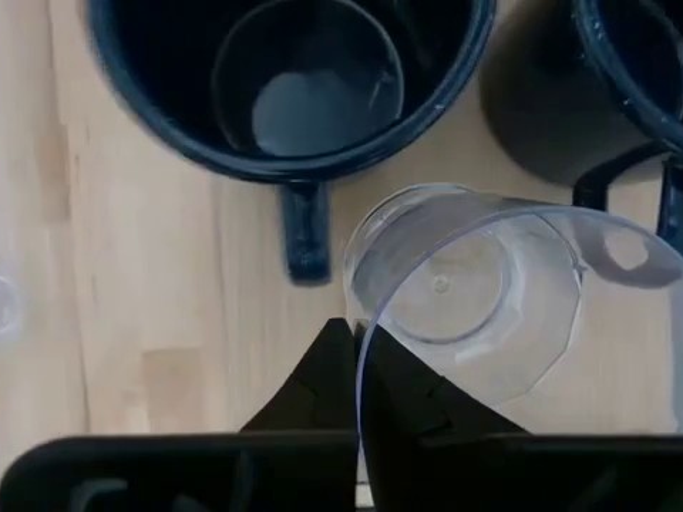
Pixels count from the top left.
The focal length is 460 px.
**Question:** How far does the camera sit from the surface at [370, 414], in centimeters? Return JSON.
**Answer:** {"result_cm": 8.6}

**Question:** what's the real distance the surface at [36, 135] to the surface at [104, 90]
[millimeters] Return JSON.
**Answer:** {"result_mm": 63}

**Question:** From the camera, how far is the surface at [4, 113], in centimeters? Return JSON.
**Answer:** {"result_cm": 33.6}

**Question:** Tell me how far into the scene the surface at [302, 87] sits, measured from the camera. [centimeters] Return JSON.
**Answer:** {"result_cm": 29.7}

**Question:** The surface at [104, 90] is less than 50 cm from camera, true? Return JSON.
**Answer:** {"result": true}

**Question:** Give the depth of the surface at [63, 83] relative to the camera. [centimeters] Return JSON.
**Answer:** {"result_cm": 33.7}

